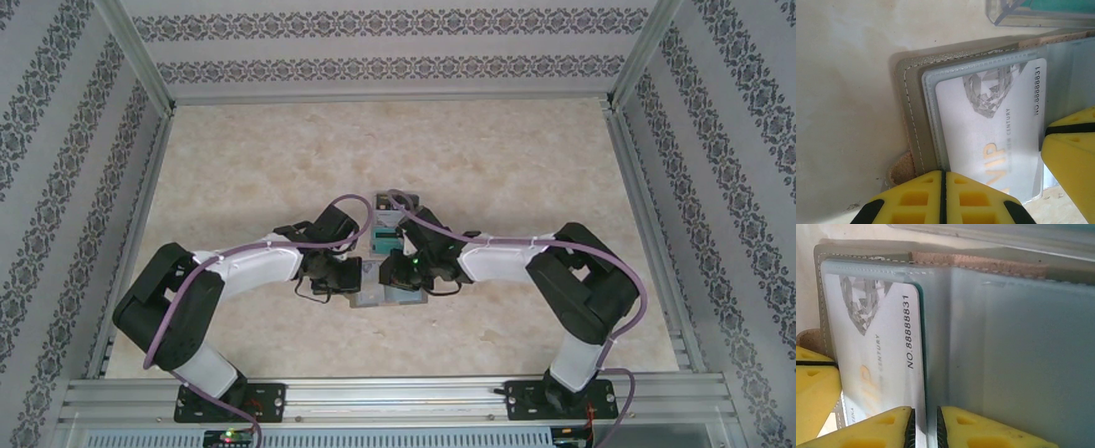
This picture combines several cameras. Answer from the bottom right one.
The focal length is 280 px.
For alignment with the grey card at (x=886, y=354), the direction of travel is left.
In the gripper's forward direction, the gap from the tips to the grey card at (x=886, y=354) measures 0.015 meters.
